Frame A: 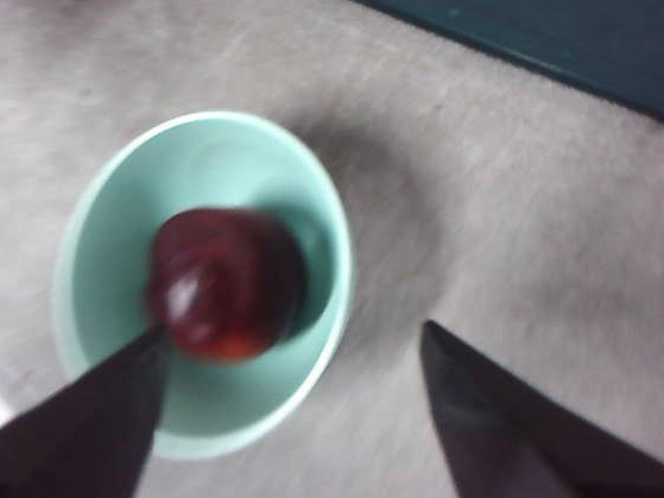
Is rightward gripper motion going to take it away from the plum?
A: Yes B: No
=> A
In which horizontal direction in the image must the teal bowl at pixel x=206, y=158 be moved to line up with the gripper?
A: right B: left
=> A
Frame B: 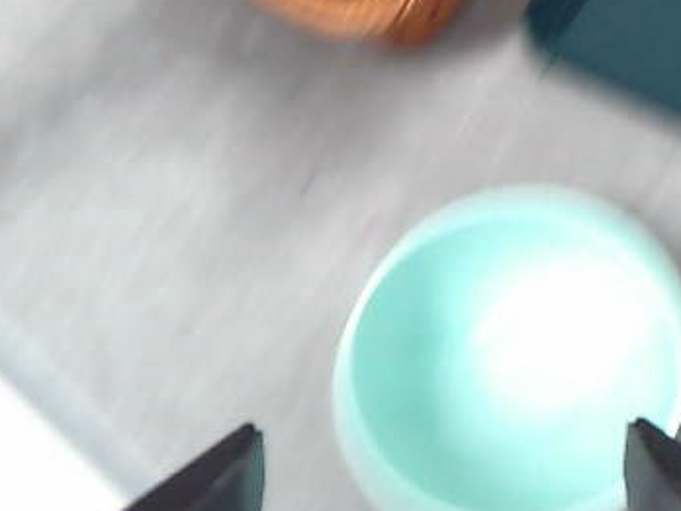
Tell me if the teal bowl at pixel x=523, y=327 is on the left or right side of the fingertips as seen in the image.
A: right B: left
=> A
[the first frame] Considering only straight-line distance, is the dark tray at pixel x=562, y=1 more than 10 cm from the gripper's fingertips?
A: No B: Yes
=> B
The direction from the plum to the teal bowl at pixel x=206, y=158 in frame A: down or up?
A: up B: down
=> A
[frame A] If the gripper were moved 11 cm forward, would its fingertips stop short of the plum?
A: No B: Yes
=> A
